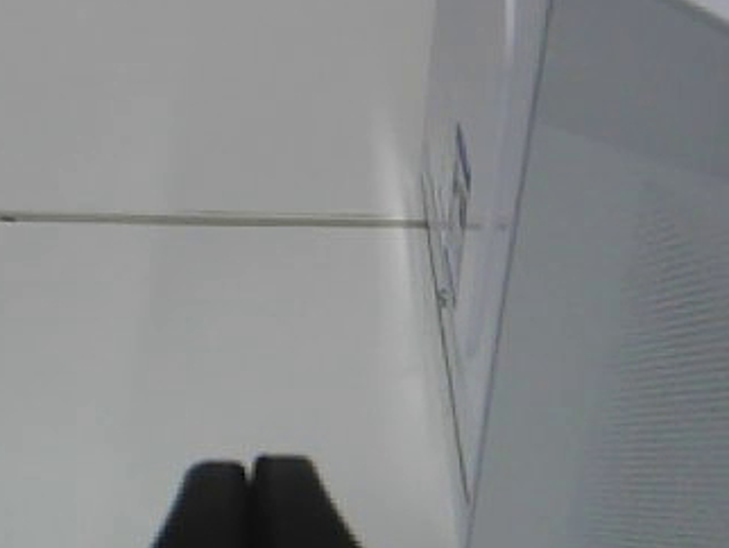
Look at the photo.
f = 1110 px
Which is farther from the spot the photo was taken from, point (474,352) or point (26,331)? point (26,331)
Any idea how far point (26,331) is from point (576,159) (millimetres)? approximately 317 mm
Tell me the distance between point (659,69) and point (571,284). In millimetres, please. approximately 72 mm
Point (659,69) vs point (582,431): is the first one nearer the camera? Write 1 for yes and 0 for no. 1
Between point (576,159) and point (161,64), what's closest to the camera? point (576,159)
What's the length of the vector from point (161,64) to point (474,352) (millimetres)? approximately 411 mm
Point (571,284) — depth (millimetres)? approximately 310 mm
